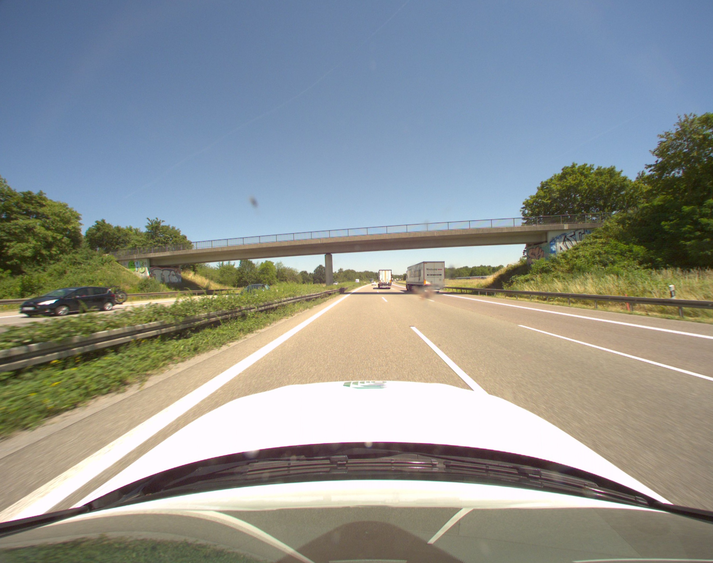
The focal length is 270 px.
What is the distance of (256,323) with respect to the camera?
30.7ft

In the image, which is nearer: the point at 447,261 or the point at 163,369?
the point at 163,369

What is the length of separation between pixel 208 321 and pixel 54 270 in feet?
137

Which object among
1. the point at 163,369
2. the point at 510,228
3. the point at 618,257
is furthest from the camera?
the point at 510,228

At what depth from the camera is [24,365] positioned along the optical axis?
3694mm

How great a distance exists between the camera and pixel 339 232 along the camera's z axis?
3320cm

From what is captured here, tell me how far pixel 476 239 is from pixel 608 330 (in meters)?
25.9

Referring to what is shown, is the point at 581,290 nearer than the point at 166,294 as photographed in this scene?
Yes

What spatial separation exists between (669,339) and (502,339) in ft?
14.0

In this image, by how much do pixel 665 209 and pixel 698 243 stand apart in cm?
793

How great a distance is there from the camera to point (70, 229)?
115 feet

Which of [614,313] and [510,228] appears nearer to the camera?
[614,313]

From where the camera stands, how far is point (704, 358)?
5.11 metres

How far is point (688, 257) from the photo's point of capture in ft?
65.0

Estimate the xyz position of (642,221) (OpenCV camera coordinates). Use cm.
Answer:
(2709, -559, 2568)

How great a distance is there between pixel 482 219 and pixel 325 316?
83.2 ft

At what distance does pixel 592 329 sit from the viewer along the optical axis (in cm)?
819

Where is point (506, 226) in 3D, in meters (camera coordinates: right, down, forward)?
(16.14, -5.88, 29.76)

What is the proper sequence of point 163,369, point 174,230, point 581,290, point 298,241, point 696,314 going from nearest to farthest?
point 163,369 < point 696,314 < point 581,290 < point 298,241 < point 174,230

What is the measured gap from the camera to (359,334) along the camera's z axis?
7.61m

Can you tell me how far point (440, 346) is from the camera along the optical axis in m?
6.15

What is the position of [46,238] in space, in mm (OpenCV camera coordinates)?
(-39163, -5088, 33218)

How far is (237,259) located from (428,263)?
88.2ft
